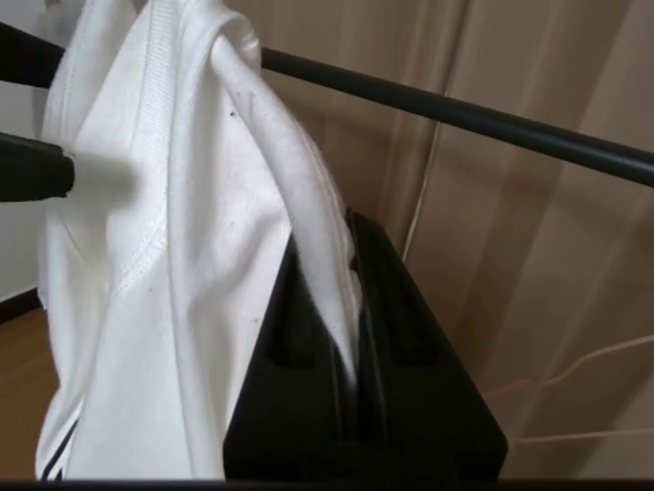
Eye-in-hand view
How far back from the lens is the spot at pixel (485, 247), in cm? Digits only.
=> 69
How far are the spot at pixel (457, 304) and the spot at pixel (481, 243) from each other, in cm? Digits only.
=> 13
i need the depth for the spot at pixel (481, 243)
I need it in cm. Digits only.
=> 69
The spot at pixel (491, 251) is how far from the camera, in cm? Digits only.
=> 68
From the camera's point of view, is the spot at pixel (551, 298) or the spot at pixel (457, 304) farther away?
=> spot at pixel (457, 304)
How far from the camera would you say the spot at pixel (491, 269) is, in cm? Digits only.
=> 70
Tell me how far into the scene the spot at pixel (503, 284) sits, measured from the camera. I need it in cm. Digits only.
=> 70
